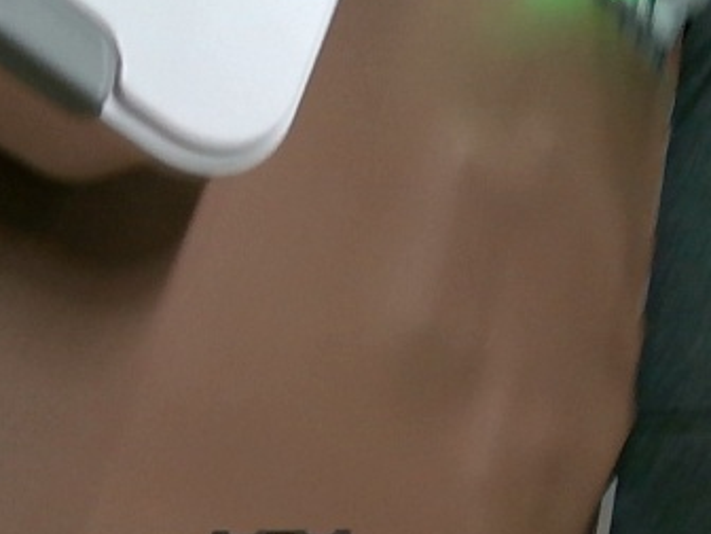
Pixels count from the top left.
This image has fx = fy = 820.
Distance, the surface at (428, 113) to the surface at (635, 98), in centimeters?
40 centimeters
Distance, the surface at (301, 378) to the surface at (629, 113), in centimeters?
61 centimeters
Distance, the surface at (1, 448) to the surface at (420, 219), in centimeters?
39 centimeters
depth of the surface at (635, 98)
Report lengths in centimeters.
102 centimeters
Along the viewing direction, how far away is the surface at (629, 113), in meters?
1.00 meters
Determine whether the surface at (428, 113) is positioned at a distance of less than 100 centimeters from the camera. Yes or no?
yes
